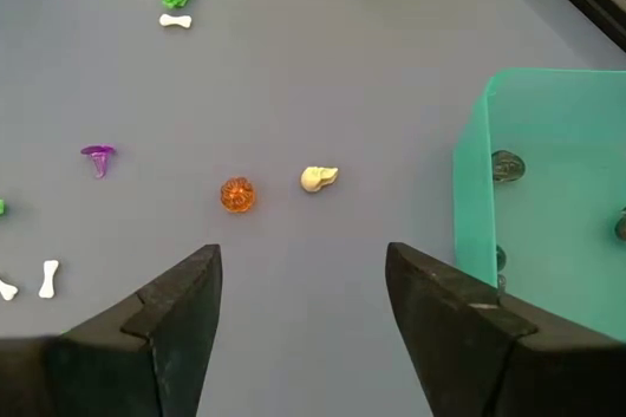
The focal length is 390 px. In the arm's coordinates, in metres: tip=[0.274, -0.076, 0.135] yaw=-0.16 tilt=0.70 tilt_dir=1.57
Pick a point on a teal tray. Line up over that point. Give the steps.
Teal tray: at (483, 169)
Where the gripper would land: (313, 303)
Offset right in the picture ≈ 0.089 m
Offset up in the picture ≈ 0.061 m
Picture right, in the arm's axes = (cos(yaw), sin(yaw)) = (cos(-0.16), sin(-0.16)) = (0.987, -0.159)
Picture up, in the arm's axes = (-sin(yaw), cos(yaw)) = (0.159, 0.987)
Move = offset right * picture right + offset up * picture up = 0.089 * (0.987, -0.159) + 0.061 * (0.159, 0.987) = (0.098, 0.046) m
Goal = tip + move = (0.274, -0.076) + (0.098, 0.046) = (0.372, -0.030) m
Length of the move = sqrt(0.098^2 + 0.046^2) = 0.108 m
Already lined up (within 0.02 m)? 0.108 >= 0.02, so no
